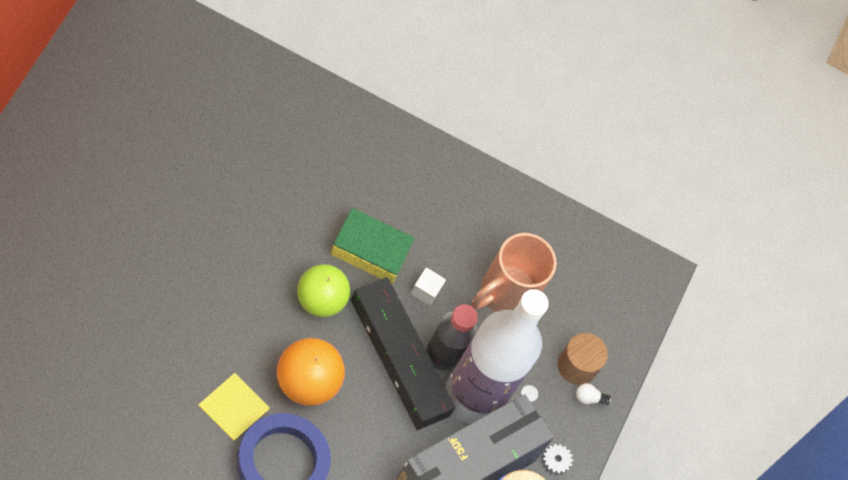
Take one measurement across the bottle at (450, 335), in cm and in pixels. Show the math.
Real size ≈ 4.3 cm
Opposite edges: (437, 327), (467, 346)
Size in the image = √((467 − 437)² + (346 − 327)²) = 36 px
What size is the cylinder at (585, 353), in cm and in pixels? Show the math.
Real size ≈ 6.8 cm
Opposite edges: (566, 380), (598, 337)
Size in the image = √((598 − 566)² + (380 − 337)²) = 54 px
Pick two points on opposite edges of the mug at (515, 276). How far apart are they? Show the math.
Real size ≈ 6.7 cm
Opposite edges: (492, 264), (540, 291)
Size in the image = √((540 − 492)² + (291 − 264)²) = 55 px
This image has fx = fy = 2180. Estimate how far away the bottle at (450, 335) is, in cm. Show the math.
Depth = focal length × real size ÷ size in the image = 2180 × 4.3 ÷ 36 = 260.4 cm
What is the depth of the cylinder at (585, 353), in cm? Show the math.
Depth = focal length × real size ÷ size in the image = 2180 × 6.8 ÷ 54 = 274.5 cm
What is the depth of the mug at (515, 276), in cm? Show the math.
Depth = focal length × real size ÷ size in the image = 2180 × 6.7 ÷ 55 = 265.6 cm
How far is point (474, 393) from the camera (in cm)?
258.7
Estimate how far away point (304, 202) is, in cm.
274.6
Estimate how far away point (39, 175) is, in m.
2.69
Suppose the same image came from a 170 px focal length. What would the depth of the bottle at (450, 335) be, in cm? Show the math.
Depth = focal length × real size ÷ size in the image = 170 × 4.3 ÷ 36 = 20.3 cm
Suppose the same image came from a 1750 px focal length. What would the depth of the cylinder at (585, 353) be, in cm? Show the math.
Depth = focal length × real size ÷ size in the image = 1750 × 6.8 ÷ 54 = 220.4 cm
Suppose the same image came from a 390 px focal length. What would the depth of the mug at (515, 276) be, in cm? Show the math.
Depth = focal length × real size ÷ size in the image = 390 × 6.7 ÷ 55 = 47.5 cm
